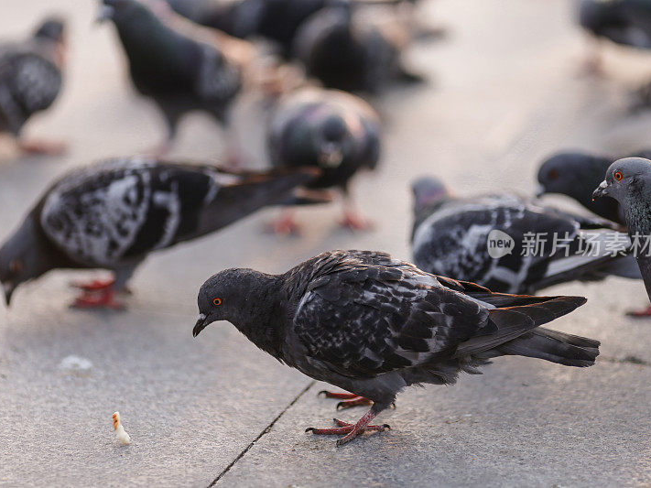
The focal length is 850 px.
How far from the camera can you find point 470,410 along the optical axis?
157 inches

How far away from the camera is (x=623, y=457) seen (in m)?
3.55

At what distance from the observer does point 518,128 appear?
25.6 feet

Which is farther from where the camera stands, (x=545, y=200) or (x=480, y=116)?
(x=480, y=116)

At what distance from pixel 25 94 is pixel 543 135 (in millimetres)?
4511

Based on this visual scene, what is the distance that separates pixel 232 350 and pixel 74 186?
1.40 metres

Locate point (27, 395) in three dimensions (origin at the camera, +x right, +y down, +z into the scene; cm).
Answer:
(-146, 74, 419)

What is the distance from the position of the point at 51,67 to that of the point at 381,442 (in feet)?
16.8

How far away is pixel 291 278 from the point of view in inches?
150

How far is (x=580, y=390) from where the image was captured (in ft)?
13.6

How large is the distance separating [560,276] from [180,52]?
404 cm

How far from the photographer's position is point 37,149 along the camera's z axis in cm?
763

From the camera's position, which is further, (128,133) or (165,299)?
(128,133)

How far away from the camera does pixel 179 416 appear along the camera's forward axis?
4.02 meters

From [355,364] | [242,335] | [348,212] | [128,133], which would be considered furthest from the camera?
[128,133]

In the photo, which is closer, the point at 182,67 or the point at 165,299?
the point at 165,299

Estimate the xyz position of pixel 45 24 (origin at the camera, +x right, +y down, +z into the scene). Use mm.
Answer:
(-2616, -2052, 7957)

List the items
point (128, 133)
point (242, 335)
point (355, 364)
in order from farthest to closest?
1. point (128, 133)
2. point (242, 335)
3. point (355, 364)

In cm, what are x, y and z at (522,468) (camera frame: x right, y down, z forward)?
(81, 92, 349)

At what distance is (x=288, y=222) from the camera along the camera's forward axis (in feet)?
20.7

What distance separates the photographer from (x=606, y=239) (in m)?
4.32

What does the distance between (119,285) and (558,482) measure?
2.98 metres

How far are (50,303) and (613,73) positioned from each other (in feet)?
21.3
